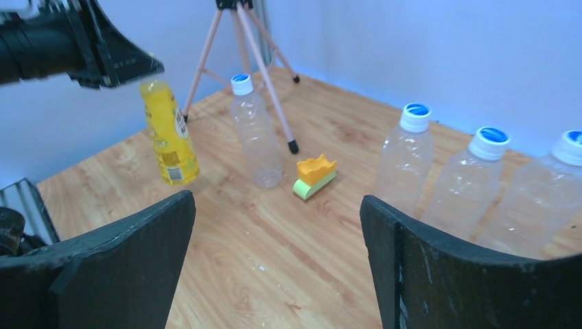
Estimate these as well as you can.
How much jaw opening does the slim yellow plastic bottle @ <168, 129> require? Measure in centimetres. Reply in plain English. To grasp the slim yellow plastic bottle @ <168, 129>, the gripper must open about 5.4 cm.
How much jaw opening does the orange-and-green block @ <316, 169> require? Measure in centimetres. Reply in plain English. To grasp the orange-and-green block @ <316, 169>, the gripper must open about 8.1 cm.
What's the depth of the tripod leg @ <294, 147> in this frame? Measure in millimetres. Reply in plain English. In camera coordinates, the tripod leg @ <294, 147> has a depth of 614 mm.
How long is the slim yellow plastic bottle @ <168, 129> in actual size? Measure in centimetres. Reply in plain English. In the real world, the longest dimension of the slim yellow plastic bottle @ <168, 129> is about 17.6 cm.
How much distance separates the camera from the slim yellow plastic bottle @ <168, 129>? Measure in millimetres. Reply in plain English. The distance between the lens and the slim yellow plastic bottle @ <168, 129> is 444 mm.
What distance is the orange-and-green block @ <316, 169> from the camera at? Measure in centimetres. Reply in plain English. The estimated depth of the orange-and-green block @ <316, 169> from the camera is 49.8 cm.
